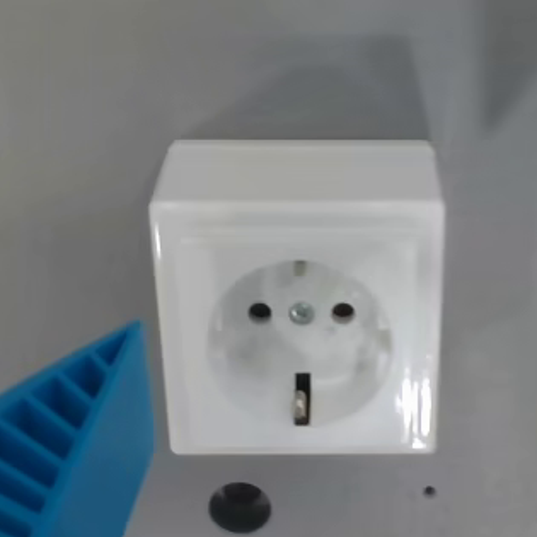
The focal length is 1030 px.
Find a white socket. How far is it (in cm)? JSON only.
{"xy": [297, 249], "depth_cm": 21.3}
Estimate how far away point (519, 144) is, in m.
0.252
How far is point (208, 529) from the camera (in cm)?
30.2
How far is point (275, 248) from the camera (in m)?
0.213
